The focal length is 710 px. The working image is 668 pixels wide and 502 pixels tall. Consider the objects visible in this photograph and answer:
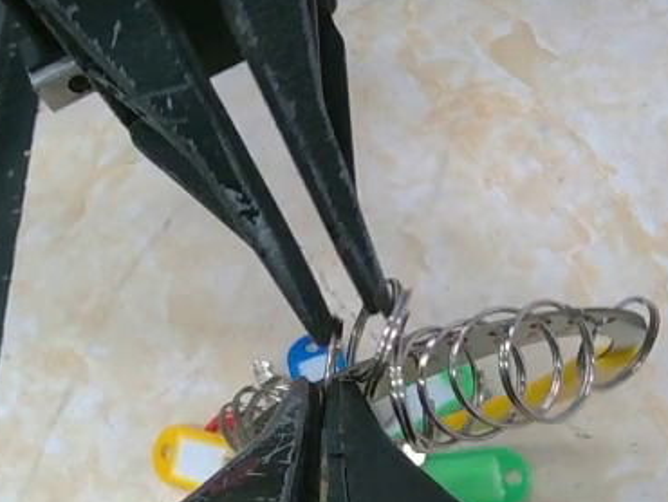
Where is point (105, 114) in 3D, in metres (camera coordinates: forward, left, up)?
(0.357, 0.113, 0.067)

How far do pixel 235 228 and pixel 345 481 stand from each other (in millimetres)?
60

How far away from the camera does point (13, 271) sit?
315mm

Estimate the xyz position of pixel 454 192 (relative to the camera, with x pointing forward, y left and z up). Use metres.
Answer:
(0.315, -0.053, 0.026)

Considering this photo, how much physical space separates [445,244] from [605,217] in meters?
0.070

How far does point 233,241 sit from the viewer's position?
0.313m

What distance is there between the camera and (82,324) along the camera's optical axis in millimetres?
299

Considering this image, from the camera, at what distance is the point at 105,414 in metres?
0.278

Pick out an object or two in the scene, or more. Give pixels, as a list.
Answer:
- keyring (520, 358)

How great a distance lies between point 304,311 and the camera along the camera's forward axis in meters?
0.138

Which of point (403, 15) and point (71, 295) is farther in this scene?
point (403, 15)

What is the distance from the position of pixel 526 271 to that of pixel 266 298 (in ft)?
0.356

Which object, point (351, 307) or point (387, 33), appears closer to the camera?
point (351, 307)

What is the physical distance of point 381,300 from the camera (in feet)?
0.458

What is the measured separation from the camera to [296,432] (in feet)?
0.354

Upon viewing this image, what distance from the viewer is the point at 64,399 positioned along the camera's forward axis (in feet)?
0.927

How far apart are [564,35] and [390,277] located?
6.29 inches
